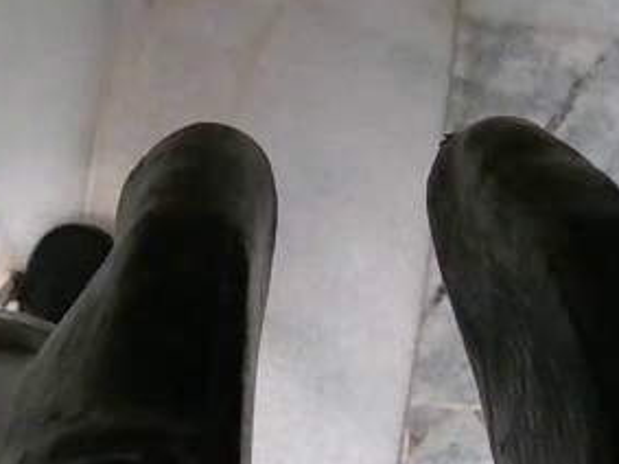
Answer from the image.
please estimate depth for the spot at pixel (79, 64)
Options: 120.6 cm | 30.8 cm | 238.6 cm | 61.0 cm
61.0 cm

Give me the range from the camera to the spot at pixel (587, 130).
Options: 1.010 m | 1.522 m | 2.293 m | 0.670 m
0.670 m

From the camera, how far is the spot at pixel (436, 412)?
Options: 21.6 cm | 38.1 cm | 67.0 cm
67.0 cm

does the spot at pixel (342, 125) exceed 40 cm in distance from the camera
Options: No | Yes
Yes

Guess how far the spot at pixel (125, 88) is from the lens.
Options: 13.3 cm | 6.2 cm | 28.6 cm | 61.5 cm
61.5 cm

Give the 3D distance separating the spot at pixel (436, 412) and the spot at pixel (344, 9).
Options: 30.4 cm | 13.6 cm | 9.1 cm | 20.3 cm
30.4 cm

